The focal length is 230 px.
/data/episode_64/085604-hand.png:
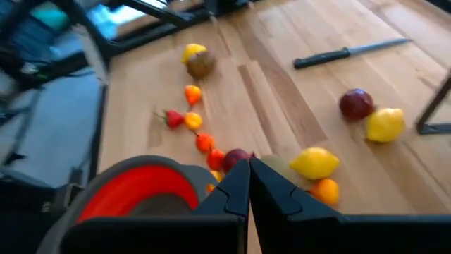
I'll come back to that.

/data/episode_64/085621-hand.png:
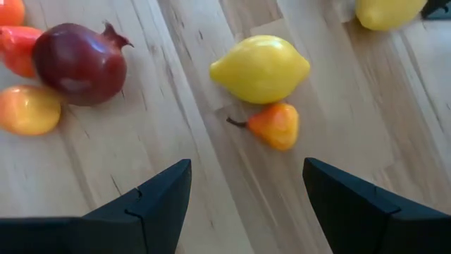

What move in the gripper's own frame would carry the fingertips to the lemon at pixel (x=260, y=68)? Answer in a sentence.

That's 0.8 cm to the right, 4.0 cm up and 4.8 cm forward.

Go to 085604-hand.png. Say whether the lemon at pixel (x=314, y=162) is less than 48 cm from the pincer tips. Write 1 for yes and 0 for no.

1

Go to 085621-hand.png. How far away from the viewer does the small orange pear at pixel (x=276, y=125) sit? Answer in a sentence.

It's about 14.8 cm away.

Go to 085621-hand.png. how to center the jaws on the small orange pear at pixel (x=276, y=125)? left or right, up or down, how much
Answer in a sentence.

Shift 1.9 cm to the right and 0.5 cm up.

